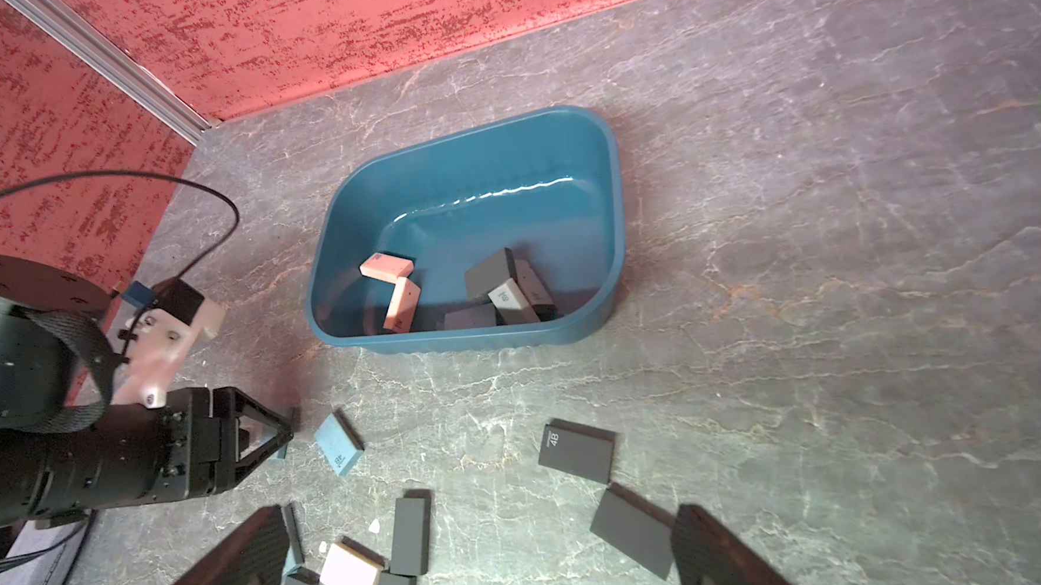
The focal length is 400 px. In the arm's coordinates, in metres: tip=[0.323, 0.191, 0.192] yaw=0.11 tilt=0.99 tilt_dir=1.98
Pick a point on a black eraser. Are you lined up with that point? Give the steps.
Black eraser: at (631, 526)
Where the gripper would land if it went straight down: (595, 525)
Error right in the image: about 0.020 m
Error up in the image: about 0.000 m
Image right, in the arm's axes = (cos(yaw), sin(yaw)) = (cos(0.11), sin(0.11)) = (0.994, 0.110)
Image up, in the arm's axes = (-sin(yaw), cos(yaw)) = (-0.110, 0.994)
Move = error right * image right + error up * image up = 0.020 * (0.994, 0.110) + 0.000 * (-0.110, 0.994) = (0.020, 0.002) m
Goal = tip + move = (0.323, 0.191) + (0.020, 0.002) = (0.343, 0.193) m
Length of the move = sqrt(0.020^2 + 0.002^2) = 0.02010 m
Lined up (within 0.02 m)? 0.02010 >= 0.02, so no
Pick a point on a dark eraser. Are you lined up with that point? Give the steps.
Dark eraser: at (412, 509)
Where the gripper would land if it went straight down: (595, 525)
Error right in the image: about -0.126 m
Error up in the image: about 0.008 m
Image right, in the arm's axes = (cos(yaw), sin(yaw)) = (cos(0.11), sin(0.11)) = (0.994, 0.110)
Image up, in the arm's axes = (-sin(yaw), cos(yaw)) = (-0.110, 0.994)
Move = error right * image right + error up * image up = -0.126 * (0.994, 0.110) + 0.008 * (-0.110, 0.994) = (-0.126, -0.006) m
Goal = tip + move = (0.323, 0.191) + (-0.126, -0.006) = (0.197, 0.185) m
Length of the move = sqrt((-0.126)^2 + (-0.006)^2) = 0.126 m
Lined up (within 0.02 m)? 0.126 >= 0.02, so no
